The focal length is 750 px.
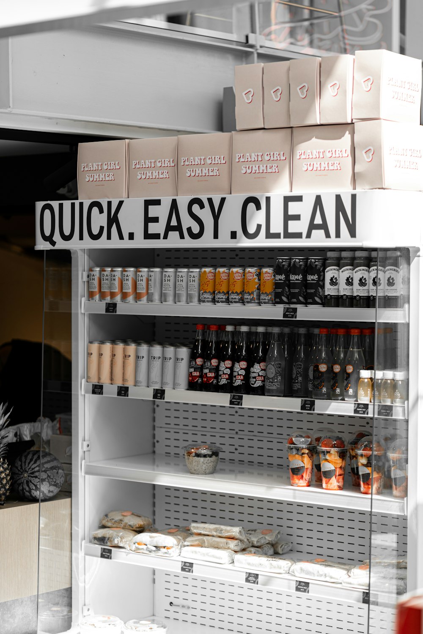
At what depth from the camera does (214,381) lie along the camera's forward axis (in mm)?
3551

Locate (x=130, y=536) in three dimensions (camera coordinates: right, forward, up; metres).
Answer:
(-0.41, 3.77, -1.11)

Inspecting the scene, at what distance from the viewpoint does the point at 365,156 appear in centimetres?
295

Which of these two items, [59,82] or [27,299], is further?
[27,299]

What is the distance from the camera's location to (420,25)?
4.24 meters

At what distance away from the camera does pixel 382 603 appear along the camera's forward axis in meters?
2.93

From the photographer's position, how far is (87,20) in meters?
1.79

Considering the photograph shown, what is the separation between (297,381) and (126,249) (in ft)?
4.22

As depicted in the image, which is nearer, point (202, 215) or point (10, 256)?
point (202, 215)

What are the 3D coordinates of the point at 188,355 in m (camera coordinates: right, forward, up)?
(-0.11, 3.63, -0.19)

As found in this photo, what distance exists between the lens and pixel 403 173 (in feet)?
9.77

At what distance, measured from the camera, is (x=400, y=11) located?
4.27m

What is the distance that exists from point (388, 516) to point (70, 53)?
9.02 feet

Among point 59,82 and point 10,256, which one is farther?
point 10,256

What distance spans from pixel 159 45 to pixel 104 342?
5.49 ft

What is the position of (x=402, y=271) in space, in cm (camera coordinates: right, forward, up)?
(77, 301, 18)

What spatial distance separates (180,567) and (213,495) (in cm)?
59

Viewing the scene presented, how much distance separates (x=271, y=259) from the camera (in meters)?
3.82

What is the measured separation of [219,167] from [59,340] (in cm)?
123

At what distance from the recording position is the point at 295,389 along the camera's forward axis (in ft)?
11.0

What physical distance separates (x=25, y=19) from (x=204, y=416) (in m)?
2.60
